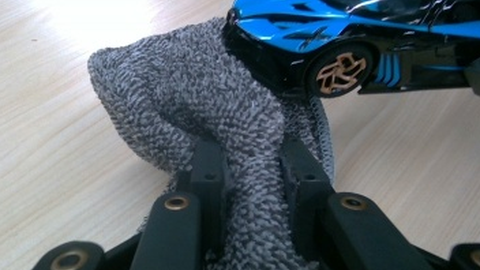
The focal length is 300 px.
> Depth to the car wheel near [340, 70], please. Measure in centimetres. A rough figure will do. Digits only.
10
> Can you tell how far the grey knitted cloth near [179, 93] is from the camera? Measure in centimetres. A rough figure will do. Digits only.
10
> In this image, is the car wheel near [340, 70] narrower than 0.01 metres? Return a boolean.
false
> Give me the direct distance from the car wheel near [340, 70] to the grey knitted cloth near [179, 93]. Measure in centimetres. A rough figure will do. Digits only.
5
